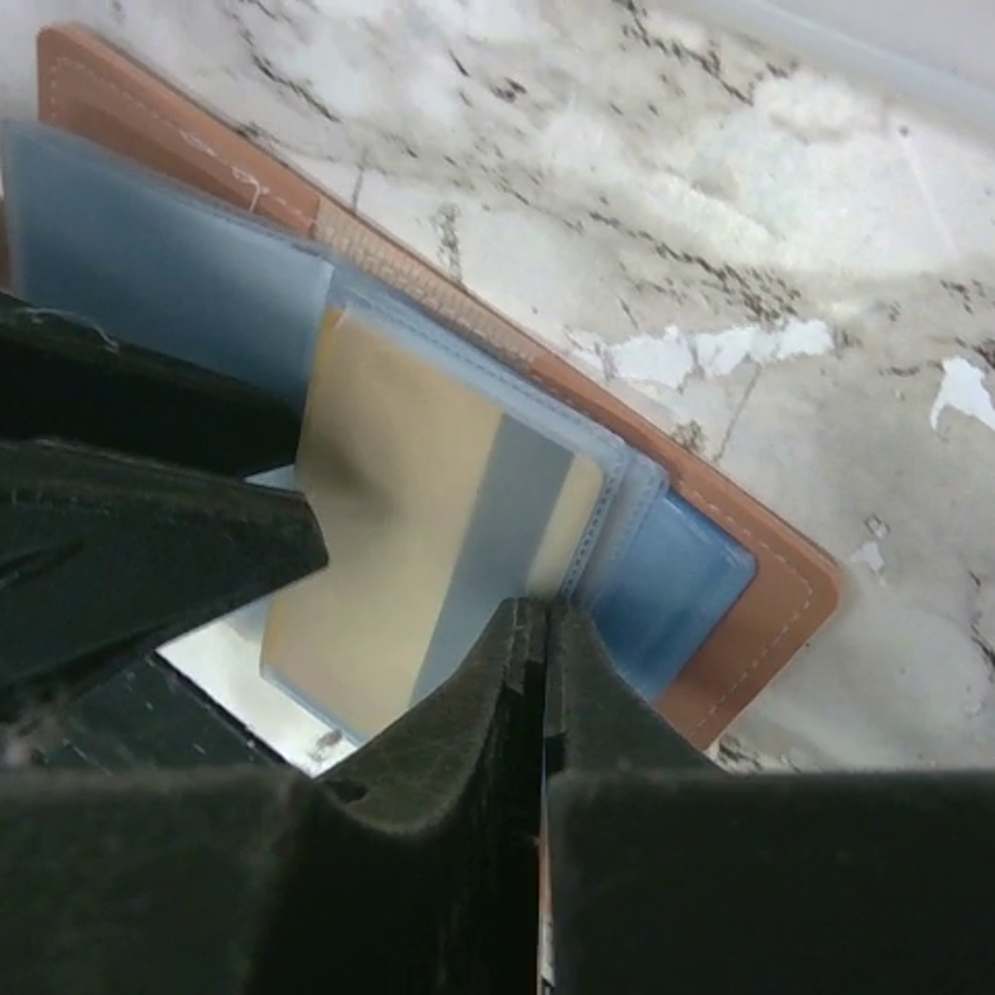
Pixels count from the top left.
Operator: What's the camera's distance to the light brown leather-look card holder at 110,102 in millimetres? Number only.
Robot: 153
Operator: If I wanted my jaws lined up with the light brown leather-look card holder at 110,102, how far would I slide sideways in millimetres?
Robot: 76 to the left
